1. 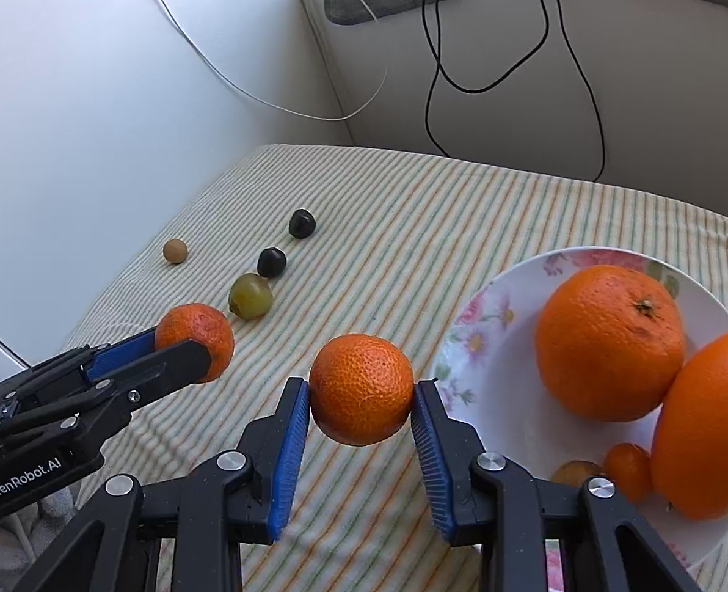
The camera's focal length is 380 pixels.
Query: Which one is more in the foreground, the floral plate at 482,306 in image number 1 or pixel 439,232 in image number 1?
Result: The floral plate at 482,306 in image number 1.
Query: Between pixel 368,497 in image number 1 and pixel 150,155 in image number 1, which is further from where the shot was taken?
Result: Pixel 150,155 in image number 1.
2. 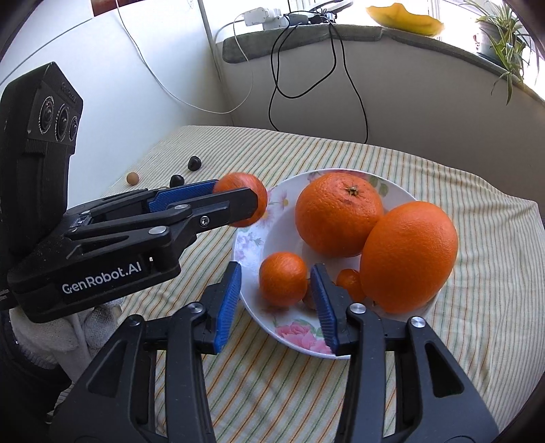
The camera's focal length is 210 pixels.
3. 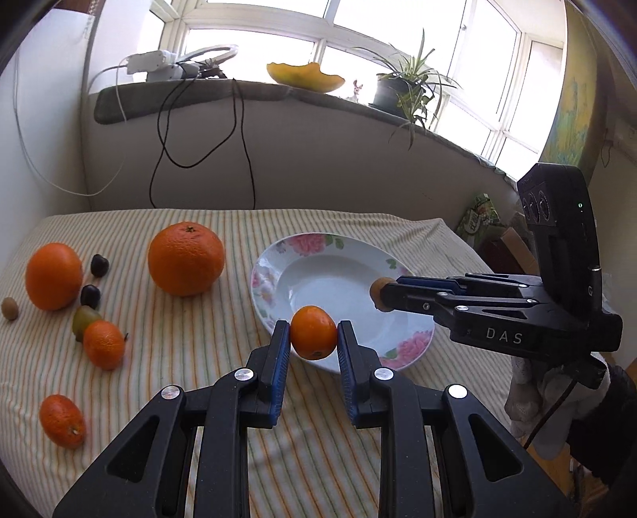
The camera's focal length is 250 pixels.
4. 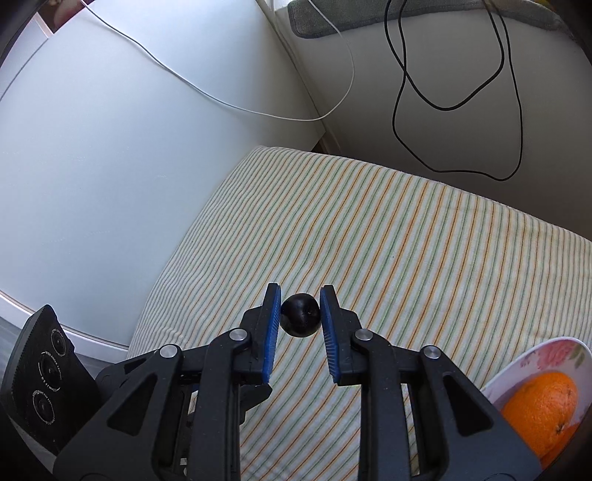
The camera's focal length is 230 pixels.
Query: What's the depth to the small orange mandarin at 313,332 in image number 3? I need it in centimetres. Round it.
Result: 11 cm.
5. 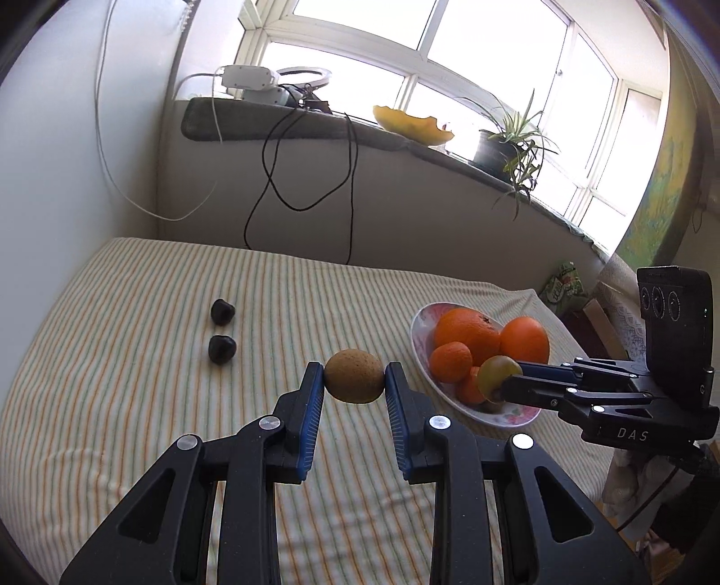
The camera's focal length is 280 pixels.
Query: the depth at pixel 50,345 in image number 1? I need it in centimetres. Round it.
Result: 32 cm.
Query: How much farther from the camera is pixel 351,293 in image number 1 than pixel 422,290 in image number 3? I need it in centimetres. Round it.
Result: 11 cm.
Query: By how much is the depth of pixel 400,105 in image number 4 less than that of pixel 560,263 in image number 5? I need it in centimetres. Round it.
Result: 48 cm.
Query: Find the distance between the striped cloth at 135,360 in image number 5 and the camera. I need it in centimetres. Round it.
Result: 18 cm.
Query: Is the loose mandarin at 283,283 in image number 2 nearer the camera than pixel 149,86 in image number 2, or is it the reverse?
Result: The loose mandarin at 283,283 in image number 2.
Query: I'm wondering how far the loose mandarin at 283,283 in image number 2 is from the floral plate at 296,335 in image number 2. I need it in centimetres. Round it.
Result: 4 cm.
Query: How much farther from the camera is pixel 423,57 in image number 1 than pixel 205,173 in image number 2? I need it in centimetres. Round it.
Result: 13 cm.
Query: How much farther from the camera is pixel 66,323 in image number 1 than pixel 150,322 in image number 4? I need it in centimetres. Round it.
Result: 8 cm.
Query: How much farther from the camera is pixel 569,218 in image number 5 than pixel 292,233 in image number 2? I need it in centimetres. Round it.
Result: 140 cm.
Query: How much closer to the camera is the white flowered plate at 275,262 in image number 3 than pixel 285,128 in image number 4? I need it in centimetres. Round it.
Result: 18 cm.
